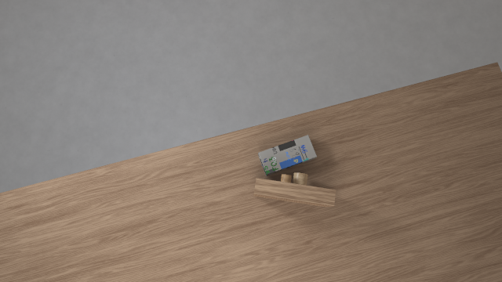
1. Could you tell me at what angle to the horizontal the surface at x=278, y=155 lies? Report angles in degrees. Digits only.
0
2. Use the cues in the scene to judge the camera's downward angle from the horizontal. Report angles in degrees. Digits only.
79
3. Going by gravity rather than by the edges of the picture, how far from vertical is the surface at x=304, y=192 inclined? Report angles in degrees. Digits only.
90
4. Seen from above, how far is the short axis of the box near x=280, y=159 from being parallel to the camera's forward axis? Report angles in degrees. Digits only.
20
